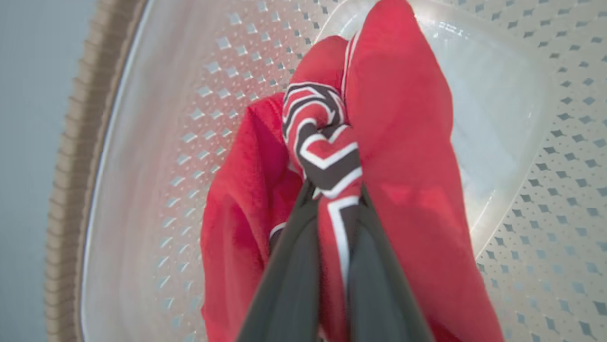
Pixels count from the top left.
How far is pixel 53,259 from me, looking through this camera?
12.1 cm.
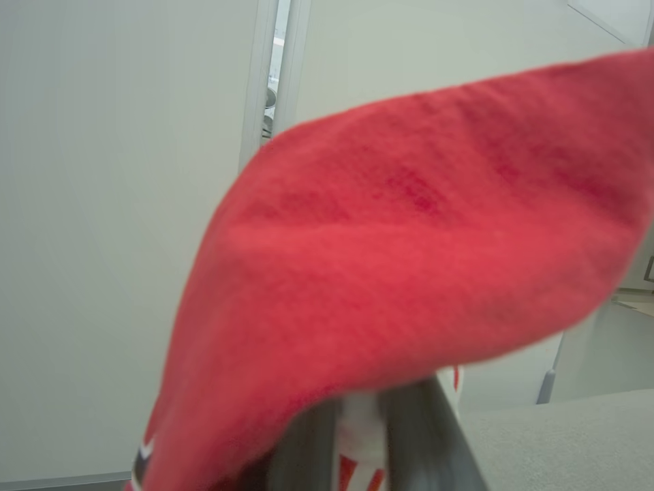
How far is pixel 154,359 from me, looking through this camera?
61.3 cm.
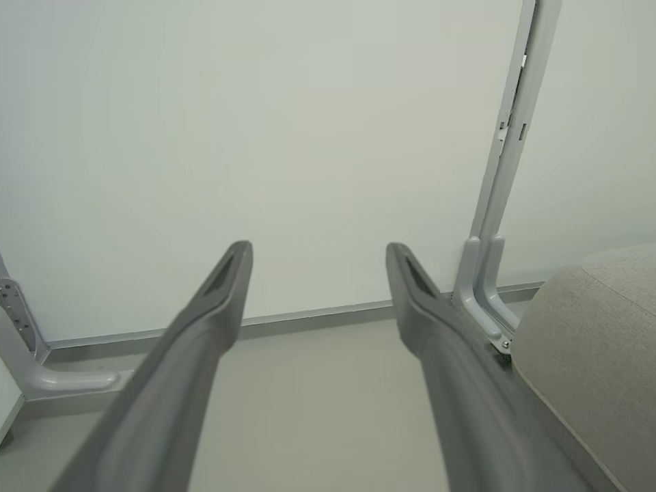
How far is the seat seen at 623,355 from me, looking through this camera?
42.3 cm.
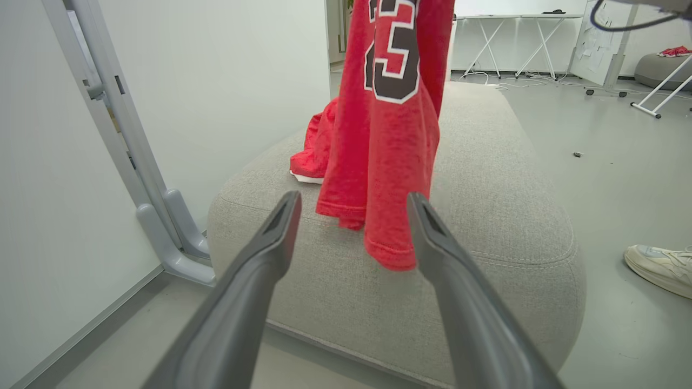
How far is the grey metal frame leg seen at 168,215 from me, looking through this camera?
59.4 cm.
